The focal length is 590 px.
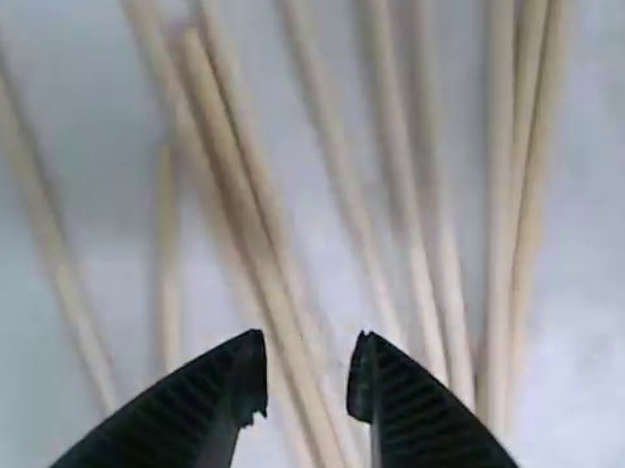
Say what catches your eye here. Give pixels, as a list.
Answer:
- loose chopsticks (256,225)

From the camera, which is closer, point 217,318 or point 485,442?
point 485,442

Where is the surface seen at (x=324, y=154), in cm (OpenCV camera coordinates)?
(0.3, -2.0, 15.3)

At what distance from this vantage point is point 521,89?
0.486 ft

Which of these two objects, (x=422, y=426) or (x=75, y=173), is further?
(x=75, y=173)

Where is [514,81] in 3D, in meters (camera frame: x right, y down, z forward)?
(0.050, -0.037, 0.148)

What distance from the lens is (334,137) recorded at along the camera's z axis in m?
0.15

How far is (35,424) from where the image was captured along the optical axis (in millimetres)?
170

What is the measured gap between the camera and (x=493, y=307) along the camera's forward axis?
16.9 centimetres

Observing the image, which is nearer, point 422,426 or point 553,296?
point 422,426

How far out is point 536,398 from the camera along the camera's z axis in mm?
180

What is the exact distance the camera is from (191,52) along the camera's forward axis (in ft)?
0.45

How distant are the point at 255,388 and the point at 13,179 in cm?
8.0

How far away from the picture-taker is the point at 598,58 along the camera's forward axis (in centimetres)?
14.6

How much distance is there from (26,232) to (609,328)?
16.3 centimetres

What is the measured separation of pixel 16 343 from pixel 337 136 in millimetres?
104

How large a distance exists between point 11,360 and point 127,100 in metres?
0.08

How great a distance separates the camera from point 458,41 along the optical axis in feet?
0.47
